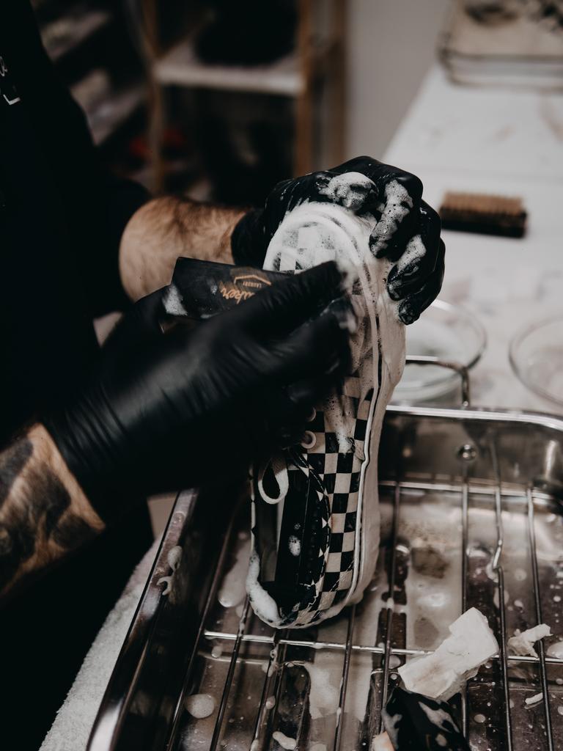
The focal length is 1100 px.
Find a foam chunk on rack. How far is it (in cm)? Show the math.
Location: (451, 658)
Endpoints: (413, 691), (488, 626)
Size in the image = √((488 − 413)² + (691 − 626)²) = 99 px
Real size ≈ 6.4 cm
Depth = focal length × real size ÷ size in the image = 1100 × 6.4 ÷ 99 = 71.1 cm
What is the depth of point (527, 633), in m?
0.758
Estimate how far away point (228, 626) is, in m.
0.786
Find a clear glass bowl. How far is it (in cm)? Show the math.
Location: (442, 345)
Endpoints: (407, 403), (465, 310)
Size in the image = √((465 − 407)² + (403 − 310)²) = 110 px
Real size ≈ 10.0 cm
Depth = focal length × real size ÷ size in the image = 1100 × 10.0 ÷ 110 = 100.0 cm
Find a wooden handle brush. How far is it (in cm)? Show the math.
Location: (483, 214)
Endpoints: (440, 209), (525, 219)
Size in the image = √((525 − 440)² + (219 − 209)²) = 86 px
Real size ≈ 9.2 cm
Depth = focal length × real size ÷ size in the image = 1100 × 9.2 ÷ 86 = 117.7 cm
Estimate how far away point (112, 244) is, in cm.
94.7
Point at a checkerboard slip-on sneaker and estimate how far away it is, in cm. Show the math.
Location: (334, 440)
Endpoints: (304, 626), (352, 215)
Size in the image = √((352 − 304)² + (626 − 215)²) = 414 px
Real size ≈ 27.6 cm
Depth = focal length × real size ÷ size in the image = 1100 × 27.6 ÷ 414 = 73.3 cm
